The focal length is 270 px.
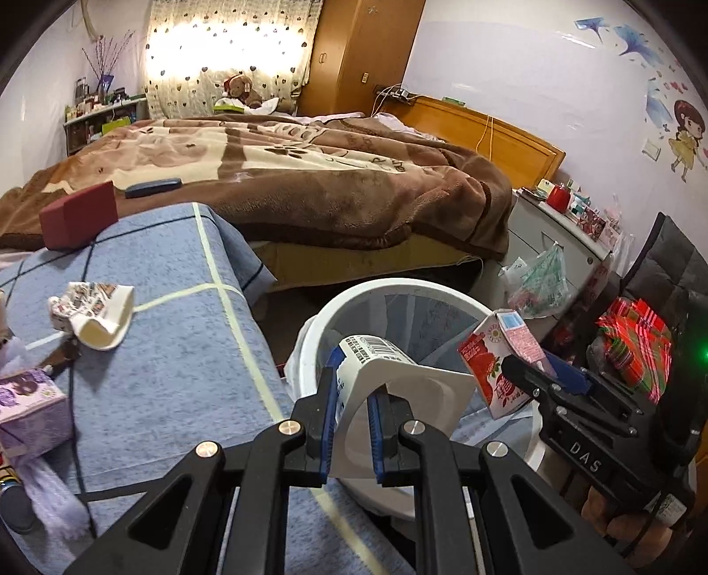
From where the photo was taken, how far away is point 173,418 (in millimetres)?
140

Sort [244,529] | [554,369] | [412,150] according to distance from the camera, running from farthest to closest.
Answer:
[412,150]
[554,369]
[244,529]

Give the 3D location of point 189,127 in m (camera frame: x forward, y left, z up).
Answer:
(0.914, 0.759, 0.843)

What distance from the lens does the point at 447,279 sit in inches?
45.51

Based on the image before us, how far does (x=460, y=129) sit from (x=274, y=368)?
5.326 ft

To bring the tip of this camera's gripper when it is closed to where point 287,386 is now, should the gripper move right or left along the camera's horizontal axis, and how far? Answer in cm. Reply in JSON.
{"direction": "left", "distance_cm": 4.5}

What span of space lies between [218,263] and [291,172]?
0.407m

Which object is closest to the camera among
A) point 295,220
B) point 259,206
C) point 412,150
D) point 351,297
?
point 351,297

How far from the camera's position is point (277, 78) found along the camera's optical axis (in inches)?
68.02

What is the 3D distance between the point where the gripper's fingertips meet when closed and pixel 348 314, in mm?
132

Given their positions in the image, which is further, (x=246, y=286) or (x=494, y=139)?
(x=494, y=139)

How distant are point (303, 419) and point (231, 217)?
0.482 m

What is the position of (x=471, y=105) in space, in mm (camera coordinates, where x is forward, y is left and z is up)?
(1190, -732, 1205)

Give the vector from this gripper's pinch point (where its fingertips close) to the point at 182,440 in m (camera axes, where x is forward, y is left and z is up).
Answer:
(0.002, 0.105, -0.050)

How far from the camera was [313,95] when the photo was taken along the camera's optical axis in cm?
176.1

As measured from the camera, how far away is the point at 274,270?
1.907 feet

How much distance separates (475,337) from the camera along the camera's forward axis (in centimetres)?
19.8

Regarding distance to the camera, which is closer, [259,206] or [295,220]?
[259,206]

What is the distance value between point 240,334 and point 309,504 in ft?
0.439

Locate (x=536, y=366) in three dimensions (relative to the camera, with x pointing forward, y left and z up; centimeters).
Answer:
(15.7, -13.1, -4.2)

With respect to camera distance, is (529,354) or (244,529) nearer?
(244,529)

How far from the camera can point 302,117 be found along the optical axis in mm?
1463

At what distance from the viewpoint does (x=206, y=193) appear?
0.468m

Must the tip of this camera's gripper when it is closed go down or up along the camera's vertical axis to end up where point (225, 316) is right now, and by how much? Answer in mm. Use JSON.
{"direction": "up", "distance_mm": 26}

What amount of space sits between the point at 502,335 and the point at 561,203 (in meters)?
0.892

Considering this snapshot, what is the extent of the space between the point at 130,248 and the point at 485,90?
1.808m

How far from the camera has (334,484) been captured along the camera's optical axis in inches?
5.53
